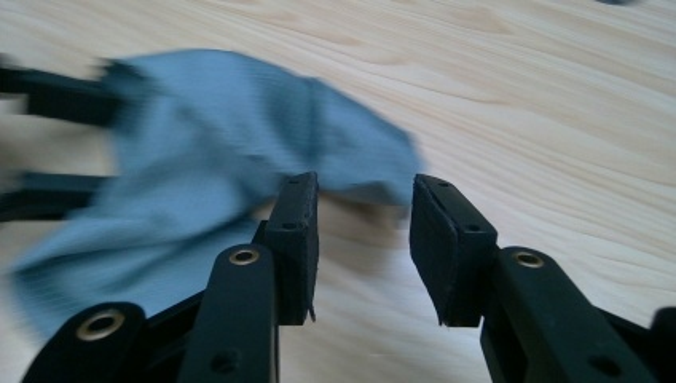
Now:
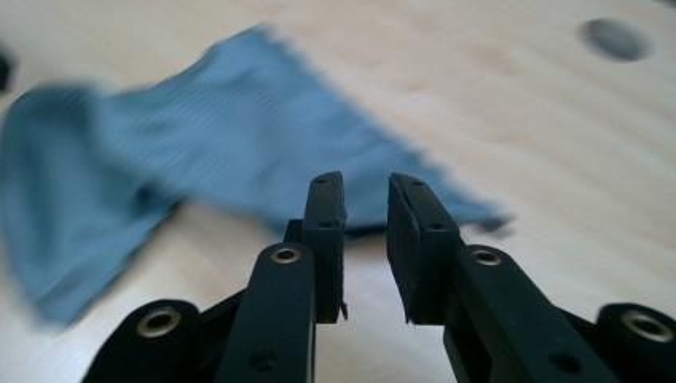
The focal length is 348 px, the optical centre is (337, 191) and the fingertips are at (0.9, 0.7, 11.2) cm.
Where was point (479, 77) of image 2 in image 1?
[462, 42]
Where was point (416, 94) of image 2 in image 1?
[397, 68]
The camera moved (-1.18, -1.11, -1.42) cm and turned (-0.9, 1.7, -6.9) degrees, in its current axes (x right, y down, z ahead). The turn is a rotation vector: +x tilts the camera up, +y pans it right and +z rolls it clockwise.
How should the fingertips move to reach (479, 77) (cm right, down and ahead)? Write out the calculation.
Same point in image 1: (462, 42)
Lens distortion: small
With the camera's turn undone = (462, 42) rotated by (0.9, -1.7, 6.9) degrees = (468, 53)
Parallax in y = 53 - 77 = -24 px
Pixels from centre = 53 - 191 = -138 px
Depth = (focal length * move down - pixels from centre * move ahead) / parallax = (348 * (-1.11) - (-138) * (-1.42)) / (-24) = (-386.28 - 195.96) / (-24) = -582.24 / (-24) = 24.3 cm
Right of the camera = (x - centre x) * depth / focal length = (479 - 337) * 24.3 / 348 = 9.9 cm
Down from the camera = (y - centre y) * depth / focal length = (77 - 191) * 24.3 / 348 = -8.0 cm
From the fingertips = (right, down, depth) - fingertips = (9.9, -8.0, 24.3) - (0.9, 0.7, 11.2) = (9.0, -8.7, 13.1) cm
Would closing now pinch that exact spot? no
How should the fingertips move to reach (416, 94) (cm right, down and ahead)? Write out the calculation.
Same point in image 1: (397, 68)
Lens distortion: small
With the camera's turn undone = (397, 68) rotated by (0.9, -1.7, 6.9) degrees = (401, 70)
Parallax in y = 70 - 94 = -24 px
Pixels from centre = 70 - 191 = -121 px
Depth = (focal length * move down - pixels from centre * move ahead) / parallax = (348 * (-1.11) - (-121) * (-1.42)) / (-24) = (-386.28 - 171.82) / (-24) = -558.1 / (-24) = 23.3 cm
Right of the camera = (x - centre x) * depth / focal length = (416 - 337) * 23.3 / 348 = 5.3 cm
Down from the camera = (y - centre y) * depth / focal length = (94 - 191) * 23.3 / 348 = -6.5 cm
From the fingertips = (right, down, depth) - fingertips = (5.3, -6.5, 23.3) - (0.9, 0.7, 11.2) = (4.4, -7.2, 12.1) cm
Would closing now pinch that exact spot? no
